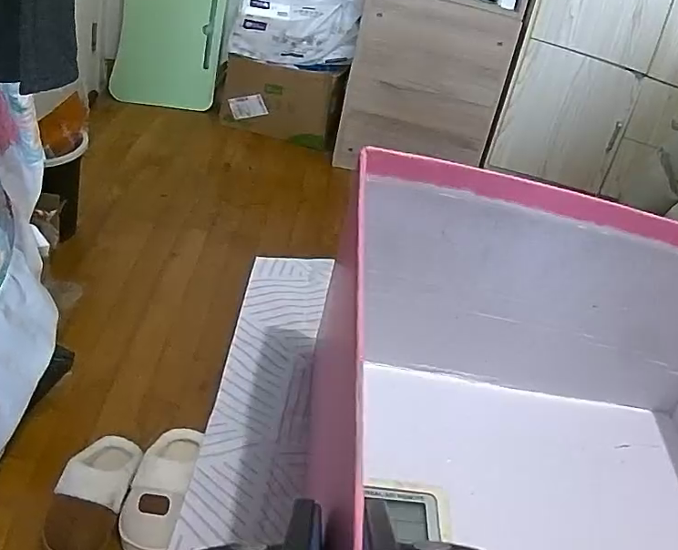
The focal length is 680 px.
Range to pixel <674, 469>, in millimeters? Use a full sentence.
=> The distance between the lens and pixel <674, 469> is 303 mm.
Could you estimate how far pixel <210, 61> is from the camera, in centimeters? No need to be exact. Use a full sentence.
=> Along the camera's viewing axis, pixel <210, 61> is 221 cm out.
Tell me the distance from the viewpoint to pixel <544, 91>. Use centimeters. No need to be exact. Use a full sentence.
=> Measured from the camera, pixel <544, 91> is 189 cm away.
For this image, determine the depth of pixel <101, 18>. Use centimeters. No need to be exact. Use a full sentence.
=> Pixel <101, 18> is at a depth of 217 cm.
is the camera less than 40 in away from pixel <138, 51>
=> No
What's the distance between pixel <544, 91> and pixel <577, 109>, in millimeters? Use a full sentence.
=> Going straight from pixel <544, 91> to pixel <577, 109> covers 116 mm.
